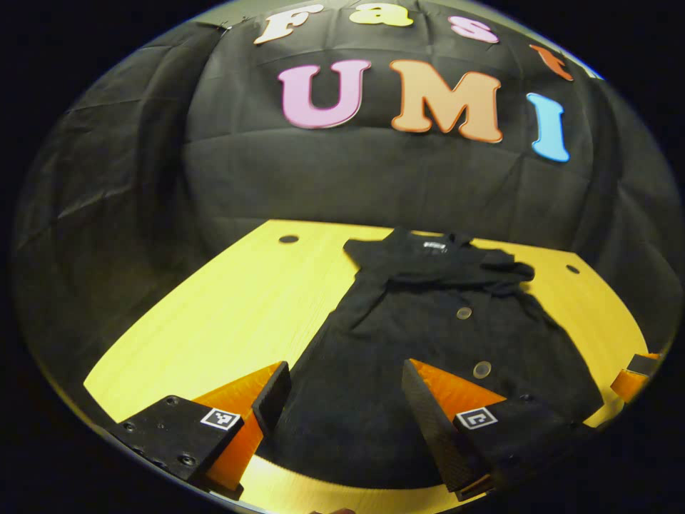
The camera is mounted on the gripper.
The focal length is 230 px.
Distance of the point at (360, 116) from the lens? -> ~53.9 centimeters
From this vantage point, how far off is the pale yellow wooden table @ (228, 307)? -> ~30.5 centimeters
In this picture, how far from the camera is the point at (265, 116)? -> ~58.8 centimeters
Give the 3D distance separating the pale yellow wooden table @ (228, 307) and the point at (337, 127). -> ~60.8 centimeters
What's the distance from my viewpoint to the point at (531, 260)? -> ~46.8 centimeters
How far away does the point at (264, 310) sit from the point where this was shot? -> ~30.3 centimeters
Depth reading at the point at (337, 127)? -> ~57.1 centimeters
